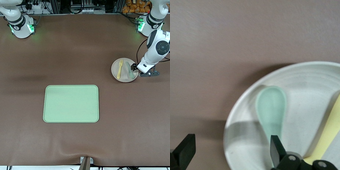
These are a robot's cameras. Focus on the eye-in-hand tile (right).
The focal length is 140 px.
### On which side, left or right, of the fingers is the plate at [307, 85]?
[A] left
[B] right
[B]

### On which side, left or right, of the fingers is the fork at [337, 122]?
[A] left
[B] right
[B]

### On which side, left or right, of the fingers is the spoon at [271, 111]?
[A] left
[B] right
[B]

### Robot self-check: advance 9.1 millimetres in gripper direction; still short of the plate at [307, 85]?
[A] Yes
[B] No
[A]

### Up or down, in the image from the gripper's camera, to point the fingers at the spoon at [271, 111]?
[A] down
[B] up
[B]

